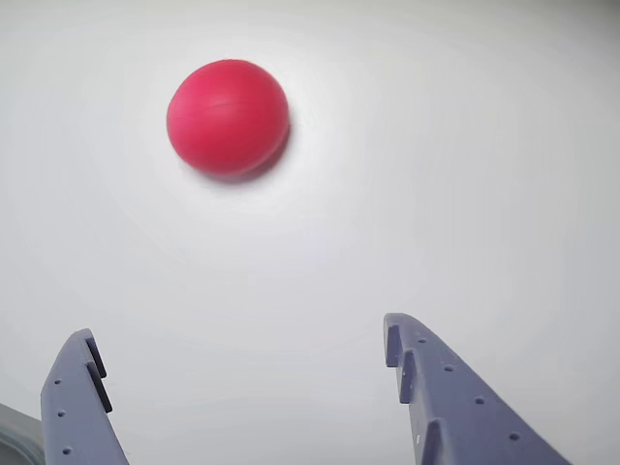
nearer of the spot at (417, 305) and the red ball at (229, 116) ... red ball at (229, 116)
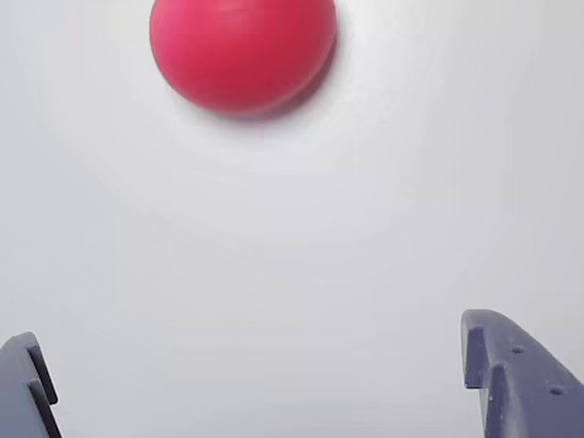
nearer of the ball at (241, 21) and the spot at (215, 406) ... ball at (241, 21)
